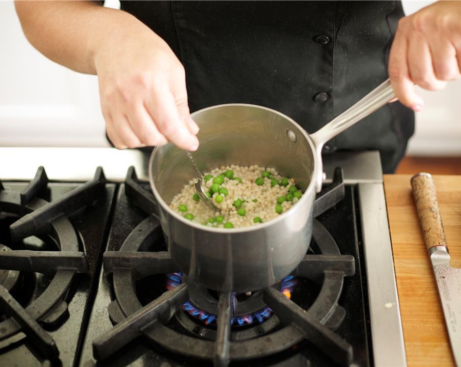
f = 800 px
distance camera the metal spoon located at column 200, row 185 87cm
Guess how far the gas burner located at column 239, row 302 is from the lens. 81cm
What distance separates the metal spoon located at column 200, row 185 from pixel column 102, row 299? 16cm
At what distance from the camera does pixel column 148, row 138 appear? 75cm
